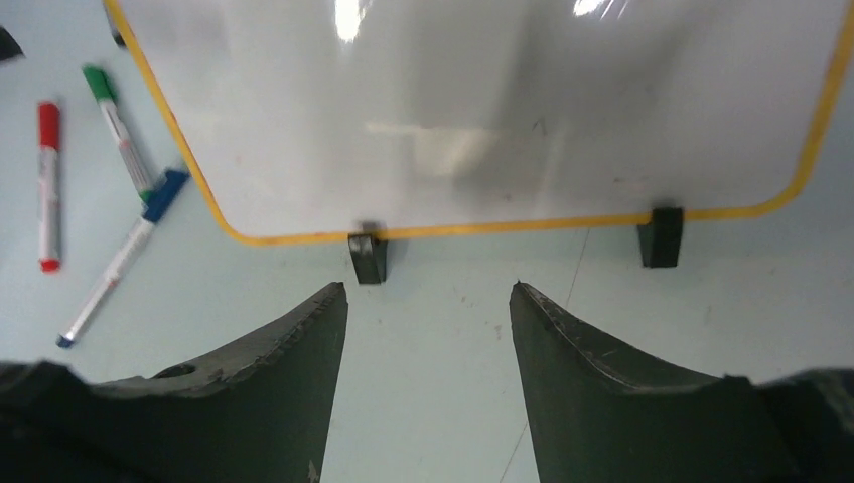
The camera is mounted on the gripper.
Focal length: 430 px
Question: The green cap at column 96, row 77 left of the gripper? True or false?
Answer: True.

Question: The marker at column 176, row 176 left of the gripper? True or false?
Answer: True.

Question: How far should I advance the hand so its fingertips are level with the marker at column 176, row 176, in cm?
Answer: 14.3 centimetres.

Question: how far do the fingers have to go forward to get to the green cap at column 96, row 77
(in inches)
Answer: 9.1 inches.

